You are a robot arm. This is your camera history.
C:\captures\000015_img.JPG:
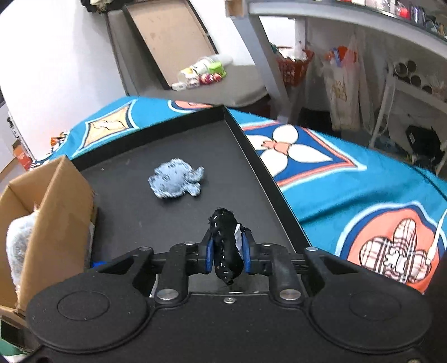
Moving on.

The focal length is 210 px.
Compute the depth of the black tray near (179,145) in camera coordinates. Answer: 13 in
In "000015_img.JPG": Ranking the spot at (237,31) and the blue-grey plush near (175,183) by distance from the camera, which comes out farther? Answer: the spot at (237,31)
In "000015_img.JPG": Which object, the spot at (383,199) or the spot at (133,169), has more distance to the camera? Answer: the spot at (133,169)
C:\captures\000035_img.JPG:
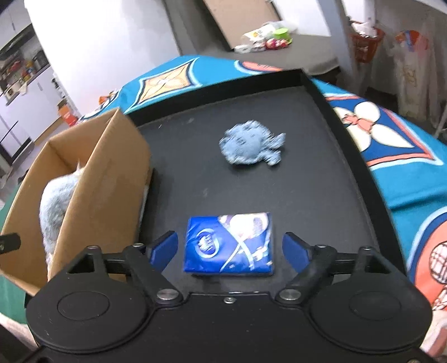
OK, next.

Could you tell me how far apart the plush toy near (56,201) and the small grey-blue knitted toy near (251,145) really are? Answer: 9 in
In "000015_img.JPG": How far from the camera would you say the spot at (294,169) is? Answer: 11 in
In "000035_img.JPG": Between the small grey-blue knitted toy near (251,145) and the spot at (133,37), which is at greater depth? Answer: the spot at (133,37)
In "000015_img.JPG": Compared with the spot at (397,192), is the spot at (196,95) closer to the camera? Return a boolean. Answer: false
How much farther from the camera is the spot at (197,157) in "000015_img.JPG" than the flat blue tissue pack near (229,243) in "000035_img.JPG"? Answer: 6 in
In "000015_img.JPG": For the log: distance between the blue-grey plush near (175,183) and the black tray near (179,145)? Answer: 4 in
